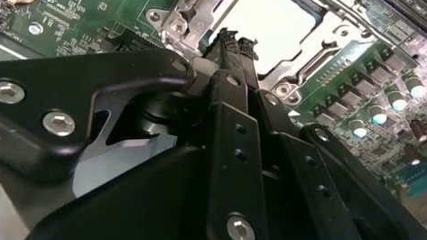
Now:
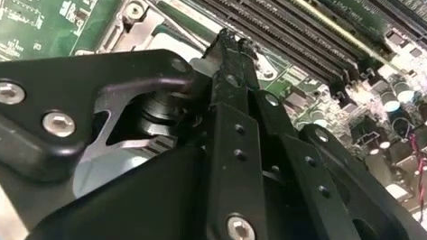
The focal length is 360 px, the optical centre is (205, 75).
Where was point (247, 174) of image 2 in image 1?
on the gripper
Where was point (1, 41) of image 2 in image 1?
[60, 0]
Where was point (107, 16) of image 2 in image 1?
out of view
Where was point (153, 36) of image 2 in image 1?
out of view
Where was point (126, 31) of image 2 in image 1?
out of view
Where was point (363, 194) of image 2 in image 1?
on the gripper
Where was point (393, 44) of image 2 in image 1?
out of view
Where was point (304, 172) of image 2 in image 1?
on the gripper
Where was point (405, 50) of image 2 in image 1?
out of view
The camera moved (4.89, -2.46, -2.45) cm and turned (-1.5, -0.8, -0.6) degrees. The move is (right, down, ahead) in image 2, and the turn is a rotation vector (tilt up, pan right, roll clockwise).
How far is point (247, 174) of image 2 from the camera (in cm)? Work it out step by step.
In image 1: it moves with the camera, so can't triangulate
Estimated depth ≈ 7.7 cm
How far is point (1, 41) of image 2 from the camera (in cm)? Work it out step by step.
In image 1: (60, 0)
Lens distortion: small
Without the rotation = (60, 0) rotated by (1.5, 0.8, 0.6) degrees = (66, -11)
Disparity in x = 66 − 1 = 65 px
Pixels from centre = 66 − 205 = -139 px
Depth = (focal length × move right − pixels from centre × move ahead) ÷ disparity = (360 × 4.89 − (-139) × (-2.45)) ÷ 65 = (1760.4 − 340.55) ÷ 65 = 1419.85 ÷ 65 = 21.8 cm
